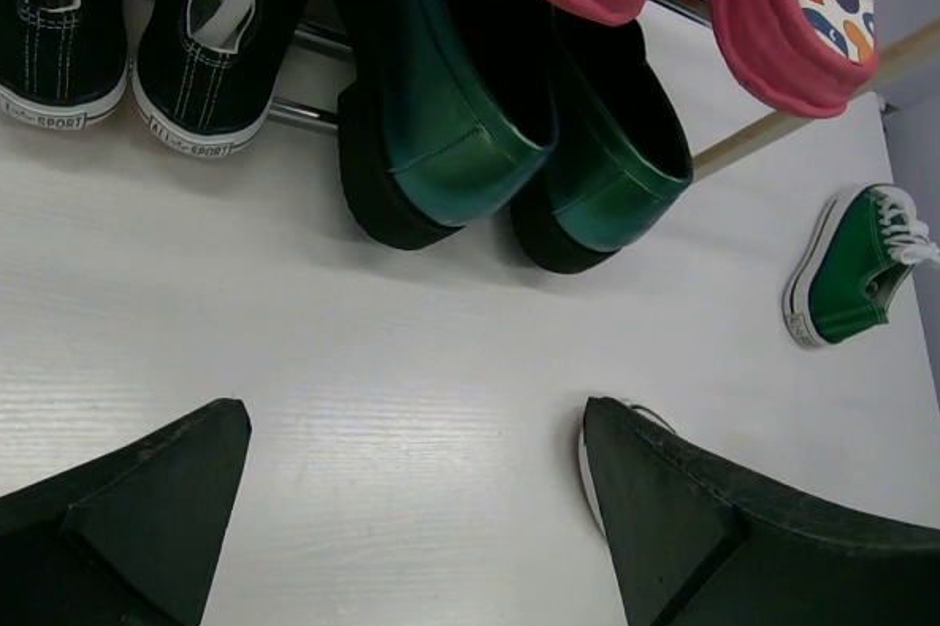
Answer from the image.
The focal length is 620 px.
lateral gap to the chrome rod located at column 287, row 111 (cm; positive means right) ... -8.1
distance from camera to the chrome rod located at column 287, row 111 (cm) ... 35.9
